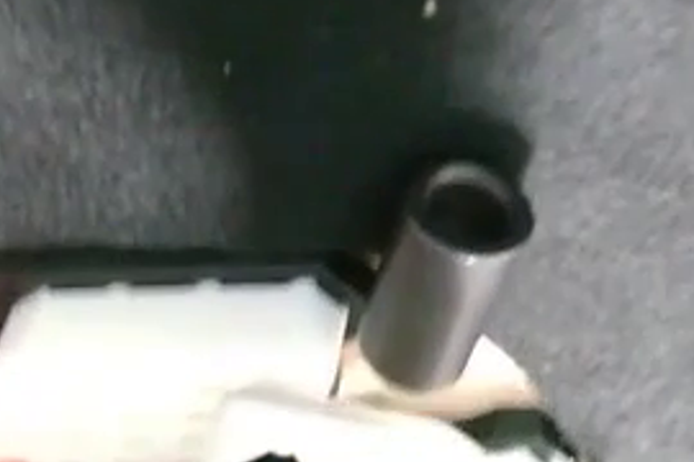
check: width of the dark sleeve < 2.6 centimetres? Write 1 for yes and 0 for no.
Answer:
1
